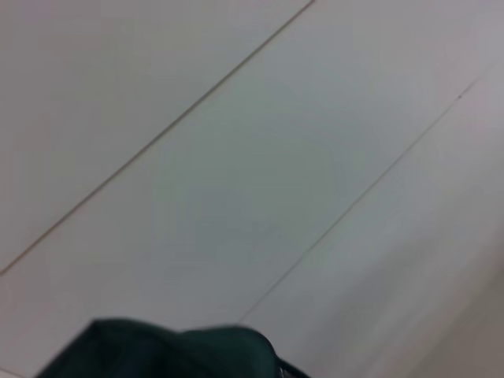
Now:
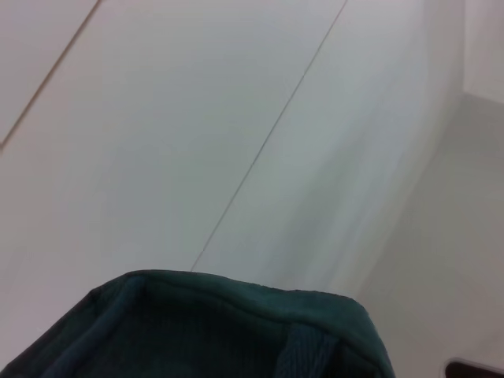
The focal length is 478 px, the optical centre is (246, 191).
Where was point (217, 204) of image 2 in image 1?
[274, 273]
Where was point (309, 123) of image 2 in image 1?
[379, 218]
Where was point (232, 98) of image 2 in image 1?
[315, 179]
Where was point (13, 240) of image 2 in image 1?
[96, 257]
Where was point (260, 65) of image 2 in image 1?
[348, 155]
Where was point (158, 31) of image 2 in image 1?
[270, 107]
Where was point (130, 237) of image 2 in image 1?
[190, 282]
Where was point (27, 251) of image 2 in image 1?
[103, 270]
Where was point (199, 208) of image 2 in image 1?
[257, 272]
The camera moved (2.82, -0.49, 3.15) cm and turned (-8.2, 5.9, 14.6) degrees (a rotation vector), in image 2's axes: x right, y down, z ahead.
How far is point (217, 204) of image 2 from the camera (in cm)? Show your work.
Same point in image 1: (274, 273)
Lens distortion: small
Corrected for the turn = (274, 273) rotated by (8.2, -5.9, -14.6) degrees = (236, 201)
Parallax in x = 236 - 217 = 19 px
Pixels from centre = 236 - 246 = -10 px
Depth = (focal length * move right - pixels from centre * move ahead) / parallax = (478 * 2.82 - (-10) * 3.15) / 19 = (1347.96 - (-31.5)) / 19 = 1379.46 / 19 = 72.6 cm
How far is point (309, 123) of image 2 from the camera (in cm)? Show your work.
Same point in image 1: (379, 218)
Lens distortion: small
Corrected for the turn = (379, 218) rotated by (8.2, -5.9, -14.6) degrees = (322, 123)
Parallax in x = 322 - 309 = 13 px
Pixels from centre = 322 - 246 = 76 px
Depth = (focal length * move right - pixels from centre * move ahead) / parallax = (478 * 2.82 - 76 * 3.15) / 13 = (1347.96 - 239.4) / 13 = 1108.56 / 13 = 85.3 cm
